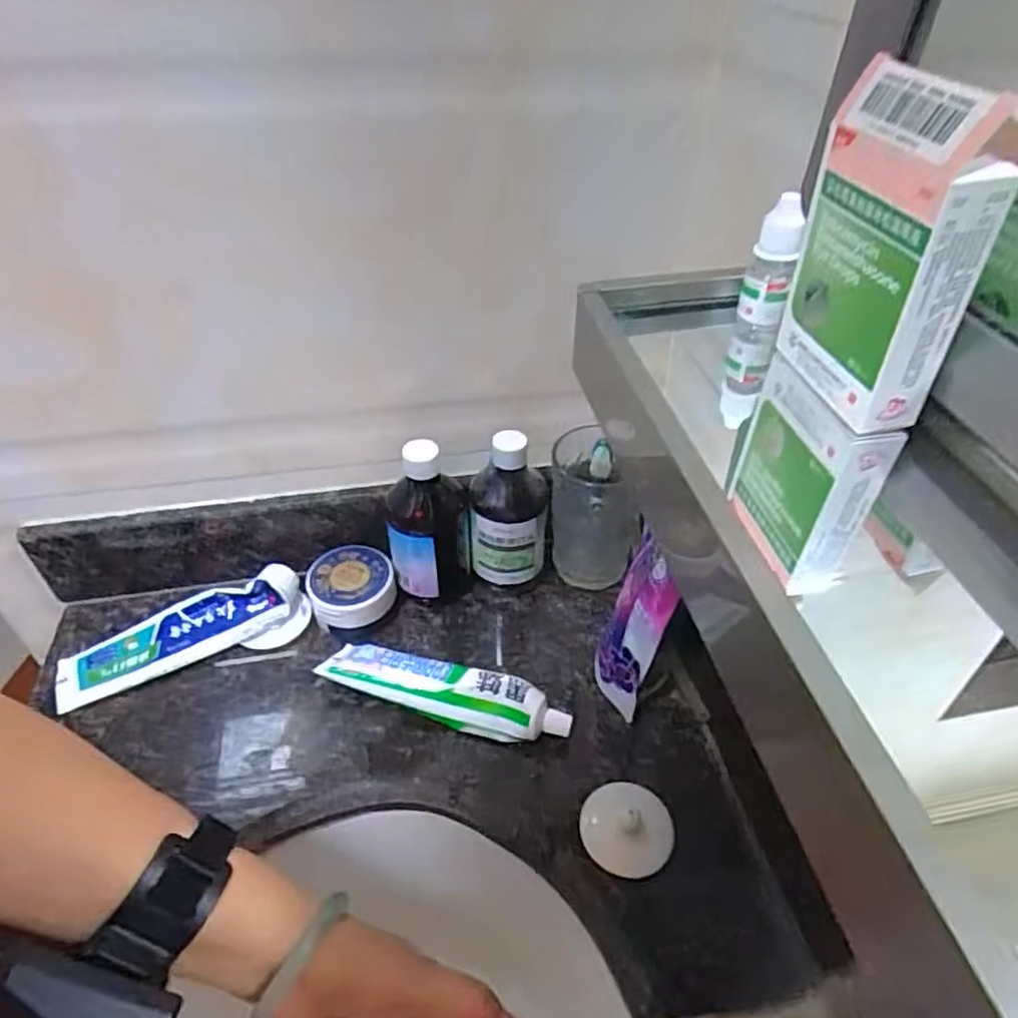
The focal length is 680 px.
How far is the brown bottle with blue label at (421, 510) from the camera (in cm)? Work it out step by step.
Edges: (422, 438), (434, 600)
Actual size: about 12.9 cm
Size in pixels = sqrt((434 - 422)^2 + (600 - 438)^2) = 162 px
Depth = focal length * actual size / size in pixels = 680 * 12.9 / 162 = 54.1 cm
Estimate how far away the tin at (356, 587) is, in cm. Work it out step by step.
Edges: (305, 587), (397, 587)
Actual size: about 7.5 cm
Size in pixels = 397 - 305 = 92 px
Depth = focal length * actual size / size in pixels = 680 * 7.5 / 92 = 55.4 cm
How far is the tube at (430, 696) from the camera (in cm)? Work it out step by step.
Edges: (317, 665), (571, 729)
Actual size: about 19.0 cm
Size in pixels = sqrt((571 - 317)^2 + (729 - 665)^2) = 262 px
Depth = focal length * actual size / size in pixels = 680 * 19.0 / 262 = 49.3 cm
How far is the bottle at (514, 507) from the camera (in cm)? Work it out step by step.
Edges: (508, 429), (508, 587)
Actual size: about 12.8 cm
Size in pixels = 587 - 429 = 158 px
Depth = focal length * actual size / size in pixels = 680 * 12.8 / 158 = 55.1 cm
